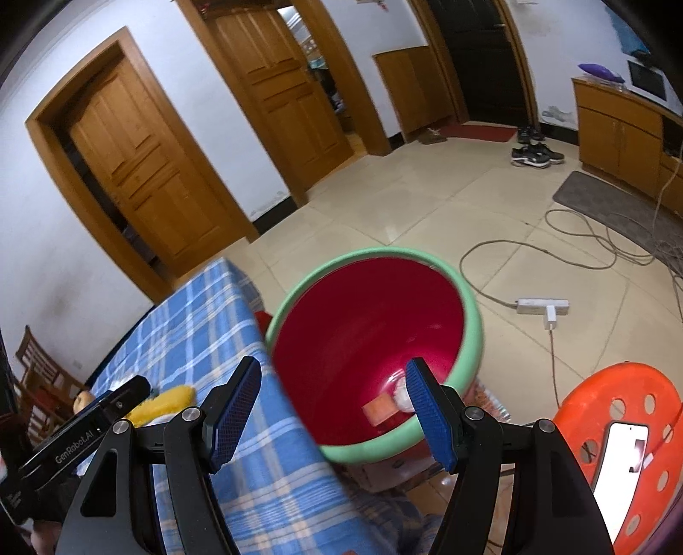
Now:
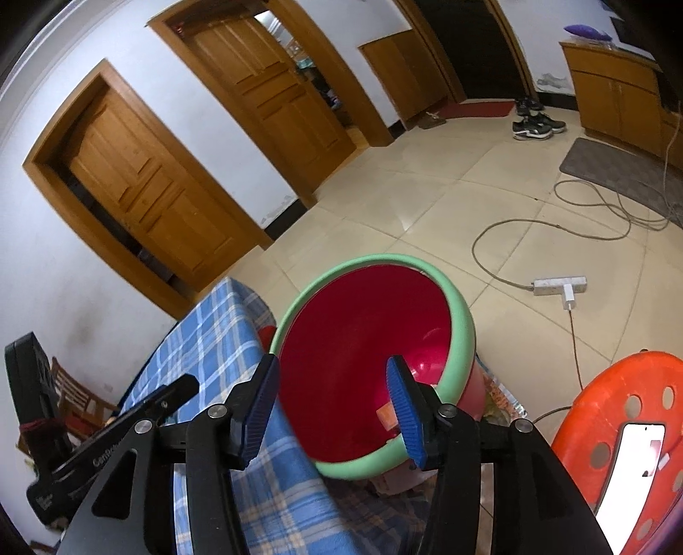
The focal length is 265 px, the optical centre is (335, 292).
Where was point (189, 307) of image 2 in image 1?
[169, 291]
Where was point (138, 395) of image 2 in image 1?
[114, 371]
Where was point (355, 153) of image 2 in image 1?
[352, 159]
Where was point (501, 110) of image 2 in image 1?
[502, 136]
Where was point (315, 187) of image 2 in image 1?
[308, 187]
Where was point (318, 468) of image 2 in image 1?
[323, 452]
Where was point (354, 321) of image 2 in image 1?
[352, 312]
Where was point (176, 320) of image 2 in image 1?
[154, 303]
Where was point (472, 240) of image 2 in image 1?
[460, 255]
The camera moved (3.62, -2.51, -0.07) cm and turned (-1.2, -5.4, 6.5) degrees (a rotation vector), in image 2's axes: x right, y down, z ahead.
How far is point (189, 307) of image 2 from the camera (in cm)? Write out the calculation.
In image 1: (169, 291)
Lens distortion: too large to triangulate
Depth ≈ 196.3 cm
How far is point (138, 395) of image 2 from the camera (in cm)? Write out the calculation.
In image 1: (114, 371)
Lens distortion: too large to triangulate
Depth ≈ 44.4 cm
